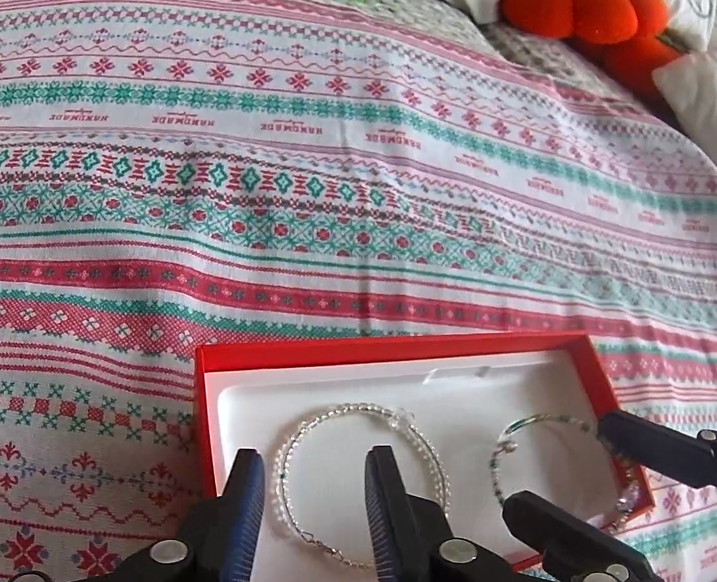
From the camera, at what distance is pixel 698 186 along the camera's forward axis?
40.7cm

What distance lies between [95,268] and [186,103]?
0.151 m

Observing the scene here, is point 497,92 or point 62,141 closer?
point 62,141

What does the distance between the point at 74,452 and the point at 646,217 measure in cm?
49.0

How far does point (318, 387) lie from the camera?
0.545 ft

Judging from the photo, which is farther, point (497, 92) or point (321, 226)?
point (497, 92)

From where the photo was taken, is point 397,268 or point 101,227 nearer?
point 101,227

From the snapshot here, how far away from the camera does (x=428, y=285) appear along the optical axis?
10.01 inches

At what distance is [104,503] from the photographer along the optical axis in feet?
0.456

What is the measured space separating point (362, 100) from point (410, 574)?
318mm

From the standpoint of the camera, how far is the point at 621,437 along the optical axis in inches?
6.60

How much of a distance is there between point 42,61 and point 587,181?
461 millimetres

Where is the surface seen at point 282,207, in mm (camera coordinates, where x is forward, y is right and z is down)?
(243, -40, -45)

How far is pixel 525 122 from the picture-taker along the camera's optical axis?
38.6cm

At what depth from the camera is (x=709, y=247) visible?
403 millimetres

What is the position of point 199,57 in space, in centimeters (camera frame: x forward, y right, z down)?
(29.8, -11.2, -17.4)

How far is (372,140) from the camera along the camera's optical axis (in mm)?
313

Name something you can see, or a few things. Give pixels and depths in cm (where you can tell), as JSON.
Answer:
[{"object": "orange pumpkin cushion", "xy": [581, 0], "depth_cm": 58.1}, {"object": "red box", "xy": [383, 349], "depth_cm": 17.3}, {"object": "green bead bracelet", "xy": [541, 417]}, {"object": "clear bead bracelet", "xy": [420, 447]}]
